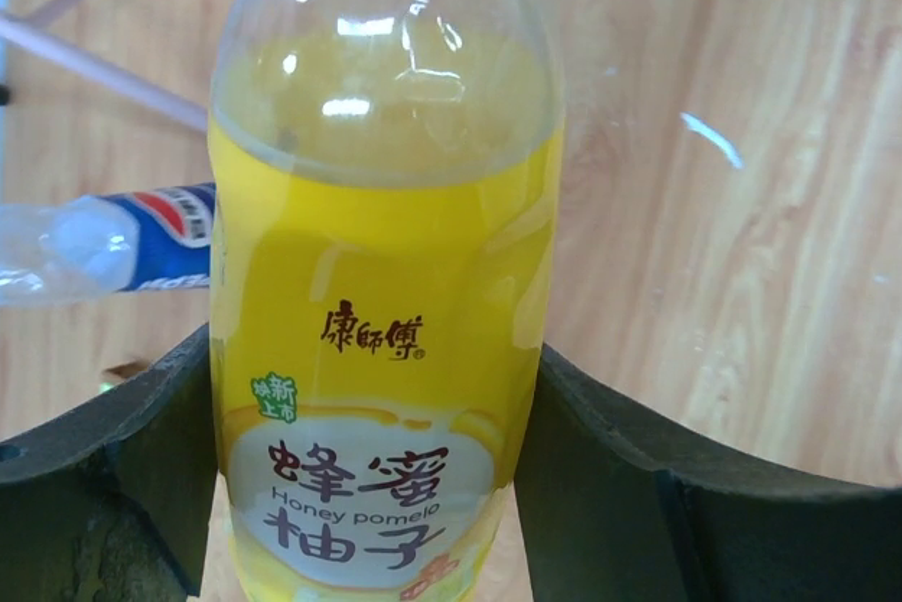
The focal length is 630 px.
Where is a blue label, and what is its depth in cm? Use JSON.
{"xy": [173, 211], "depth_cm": 30.1}
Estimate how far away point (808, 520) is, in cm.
4.7
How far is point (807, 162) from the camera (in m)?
0.260
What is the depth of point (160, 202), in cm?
30.0
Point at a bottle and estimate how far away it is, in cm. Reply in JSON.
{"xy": [88, 249], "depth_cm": 26.4}
